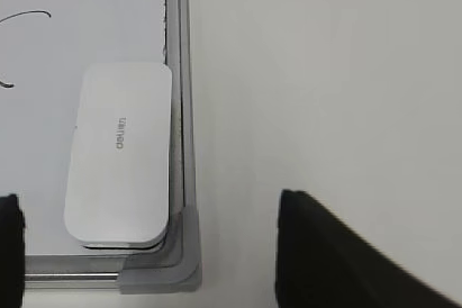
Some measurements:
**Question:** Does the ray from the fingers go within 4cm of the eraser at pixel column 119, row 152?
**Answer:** nope

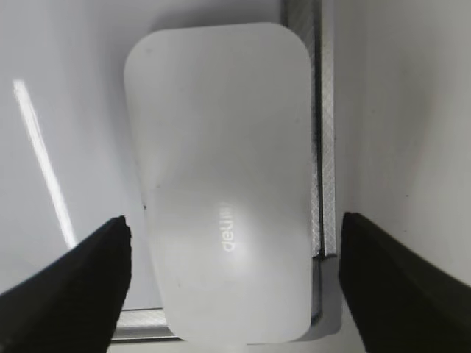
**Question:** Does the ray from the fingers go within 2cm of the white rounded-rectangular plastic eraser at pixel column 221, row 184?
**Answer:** yep

